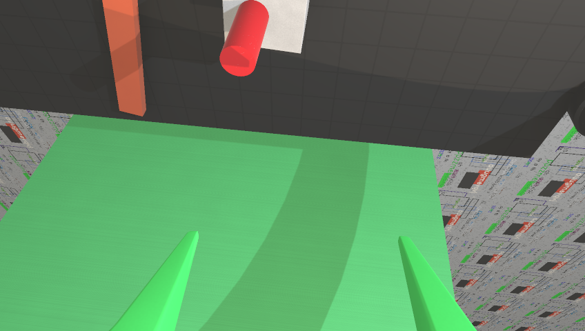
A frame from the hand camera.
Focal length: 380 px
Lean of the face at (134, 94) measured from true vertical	90 deg
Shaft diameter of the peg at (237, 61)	23 millimeters
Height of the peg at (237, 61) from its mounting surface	56 millimeters
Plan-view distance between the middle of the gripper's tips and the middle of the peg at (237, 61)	52 millimeters
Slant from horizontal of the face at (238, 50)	1 deg
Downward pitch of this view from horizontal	39 deg
